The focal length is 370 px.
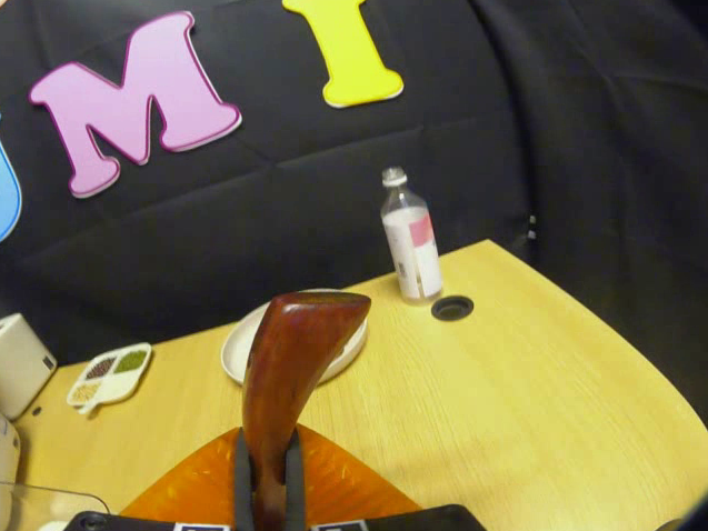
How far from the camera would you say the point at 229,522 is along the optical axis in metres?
0.07

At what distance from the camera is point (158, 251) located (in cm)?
59.2

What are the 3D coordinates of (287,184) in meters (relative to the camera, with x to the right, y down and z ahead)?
(-0.113, -0.161, 0.604)

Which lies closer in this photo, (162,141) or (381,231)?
(162,141)

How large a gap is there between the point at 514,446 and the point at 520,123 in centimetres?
68.8

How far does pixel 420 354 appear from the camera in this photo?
1.242 feet

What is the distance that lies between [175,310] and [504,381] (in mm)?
609

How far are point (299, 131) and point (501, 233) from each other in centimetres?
49.4

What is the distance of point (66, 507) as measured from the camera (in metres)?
0.20

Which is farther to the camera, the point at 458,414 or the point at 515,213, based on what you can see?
the point at 515,213

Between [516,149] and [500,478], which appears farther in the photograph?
[516,149]

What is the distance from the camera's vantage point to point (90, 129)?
468 mm

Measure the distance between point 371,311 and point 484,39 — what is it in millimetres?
672

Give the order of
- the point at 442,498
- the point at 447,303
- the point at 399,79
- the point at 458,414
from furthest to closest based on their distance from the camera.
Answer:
the point at 399,79, the point at 447,303, the point at 458,414, the point at 442,498

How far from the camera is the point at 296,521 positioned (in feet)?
0.23

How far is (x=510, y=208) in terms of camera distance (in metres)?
0.74

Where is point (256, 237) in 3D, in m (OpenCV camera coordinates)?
(-0.176, -0.059, 0.627)

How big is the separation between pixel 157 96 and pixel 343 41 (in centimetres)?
35.2

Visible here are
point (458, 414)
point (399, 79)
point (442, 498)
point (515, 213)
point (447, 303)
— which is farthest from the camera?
point (515, 213)

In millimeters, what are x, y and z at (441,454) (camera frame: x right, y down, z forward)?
(83, 173, 251)

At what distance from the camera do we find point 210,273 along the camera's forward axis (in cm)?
63.4

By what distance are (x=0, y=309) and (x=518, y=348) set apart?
1.01 metres

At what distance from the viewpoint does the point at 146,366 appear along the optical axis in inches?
18.52
